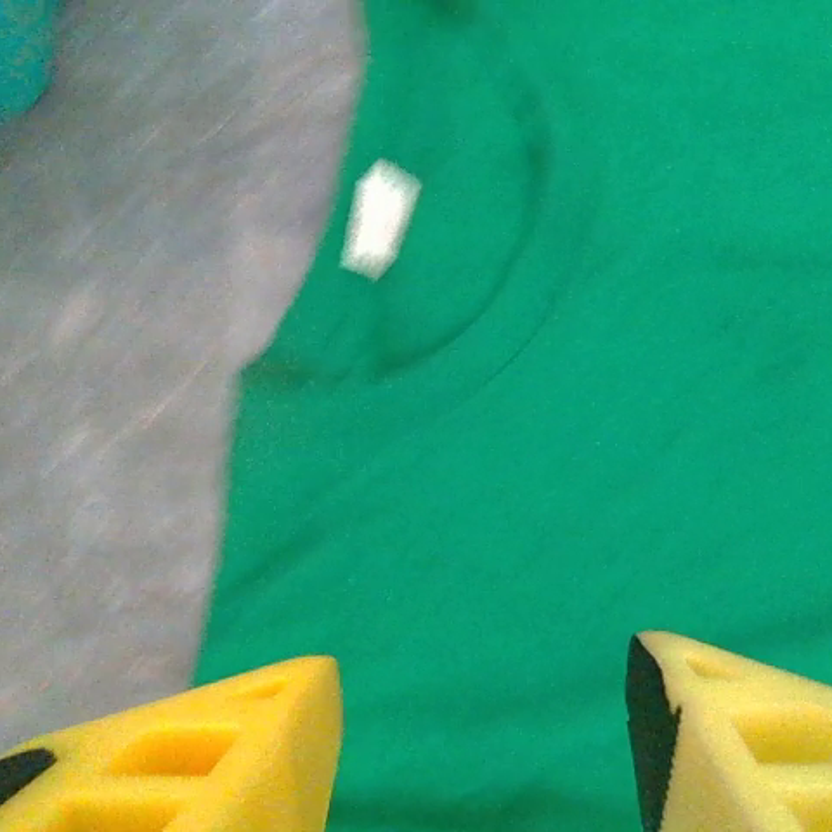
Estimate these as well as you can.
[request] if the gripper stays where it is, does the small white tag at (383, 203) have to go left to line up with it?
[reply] no
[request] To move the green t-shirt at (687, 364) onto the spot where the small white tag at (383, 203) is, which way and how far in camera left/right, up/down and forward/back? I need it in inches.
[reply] left: 4.3 inches, up: 2.4 inches, forward: 0.2 inches
